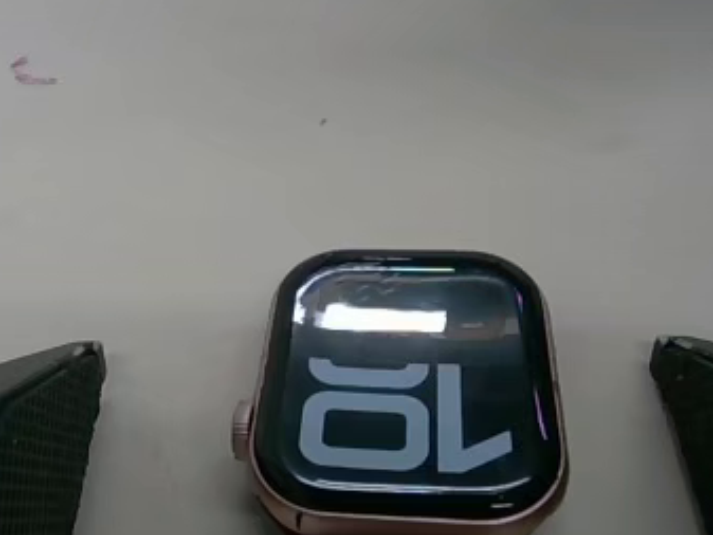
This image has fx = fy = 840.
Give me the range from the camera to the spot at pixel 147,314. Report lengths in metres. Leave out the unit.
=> 0.114
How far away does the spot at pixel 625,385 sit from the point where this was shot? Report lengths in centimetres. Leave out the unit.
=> 11.0
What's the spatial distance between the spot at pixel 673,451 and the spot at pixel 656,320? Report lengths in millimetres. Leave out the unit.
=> 22
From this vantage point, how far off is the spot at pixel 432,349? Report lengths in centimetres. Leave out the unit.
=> 9.5
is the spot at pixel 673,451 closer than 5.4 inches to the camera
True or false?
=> True
